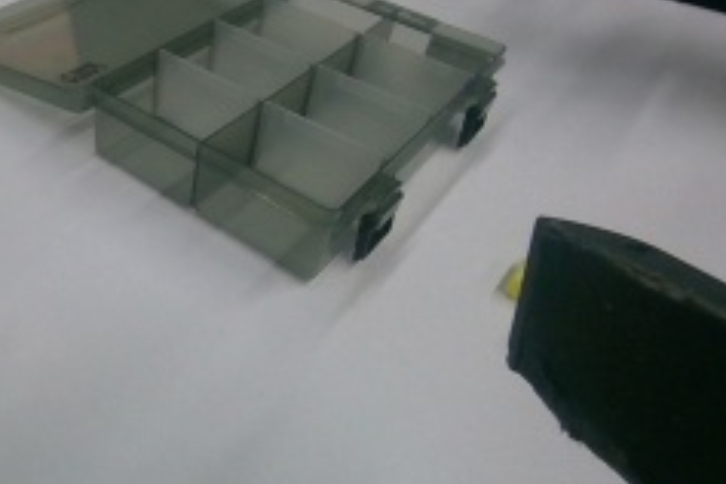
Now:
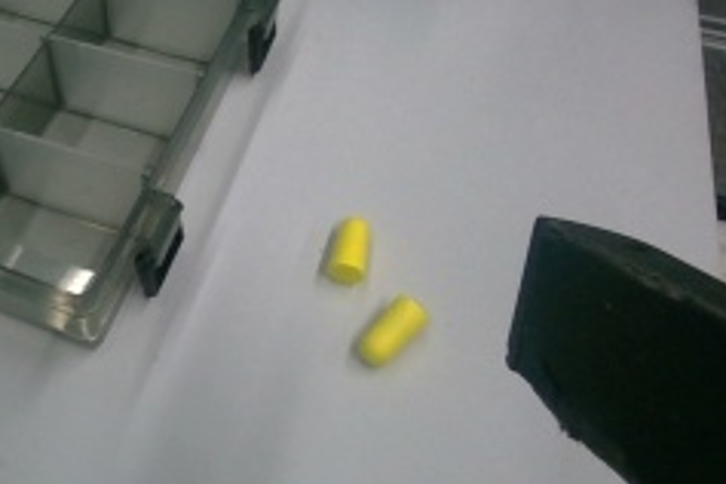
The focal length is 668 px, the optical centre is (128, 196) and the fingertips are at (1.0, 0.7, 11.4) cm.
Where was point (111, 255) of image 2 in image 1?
[350, 202]
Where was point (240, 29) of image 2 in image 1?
[461, 104]
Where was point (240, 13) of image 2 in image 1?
[466, 91]
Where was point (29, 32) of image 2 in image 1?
[303, 58]
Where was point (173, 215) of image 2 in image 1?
[394, 200]
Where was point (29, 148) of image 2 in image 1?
[292, 126]
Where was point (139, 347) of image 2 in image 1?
[340, 293]
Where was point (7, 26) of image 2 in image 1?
[286, 51]
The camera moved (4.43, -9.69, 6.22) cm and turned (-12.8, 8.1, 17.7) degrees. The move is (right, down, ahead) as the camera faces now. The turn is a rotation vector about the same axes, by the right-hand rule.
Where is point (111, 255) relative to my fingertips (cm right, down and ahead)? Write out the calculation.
Match in image 1: (350, 202)
Lens distortion: small
Without the rotation = (350, 202) rotated by (12.8, -8.1, -17.7) degrees = (224, 1)
Parallax in y = 1 - 255 = -254 px
Pixels from centre = 1 - 196 = -195 px
Depth = (focal length * move down - pixels from centre * move ahead) / parallax = (668 * (-9.69) - (-195) * 6.22) / (-254) = (-6472.92 - (-1212.9)) / (-254) = -5260.02 / (-254) = 20.7 cm
Right of the camera = (x - centre x) * depth / focal length = (111 - 128) * 20.7 / 668 = -0.5 cm
Down from the camera = (y - centre y) * depth / focal length = (255 - 196) * 20.7 / 668 = 1.8 cm
From the fingertips = (right, down, depth) - fingertips = (-0.5, 1.8, 20.7) - (1.0, 0.7, 11.4) = (-1.5, 1.1, 9.3) cm
Between the fingers? no
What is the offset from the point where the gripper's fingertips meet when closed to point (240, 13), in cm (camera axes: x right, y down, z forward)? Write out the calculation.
Match in image 1: (466, 91)
Lens distortion: small
Without the rotation = (466, 91) rotated by (12.8, -8.1, -17.7) degrees = (306, -146)
Parallax in y = -146 - 13 = -159 px
Pixels from centre = -146 - 196 = -342 px
Depth = (focal length * move down - pixels from centre * move ahead) / parallax = (668 * (-9.69) - (-342) * 6.22) / (-159) = (-6472.92 - (-2127.24)) / (-159) = -4345.68 / (-159) = 27.3 cm
Right of the camera = (x - centre x) * depth / focal length = (240 - 128) * 27.3 / 668 = 4.6 cm
Down from the camera = (y - centre y) * depth / focal length = (13 - 196) * 27.3 / 668 = -7.5 cm
From the fingertips = (right, down, depth) - fingertips = (4.6, -7.5, 27.3) - (1.0, 0.7, 11.4) = (3.6, -8.2, 15.9) cm
Between the fingers? no
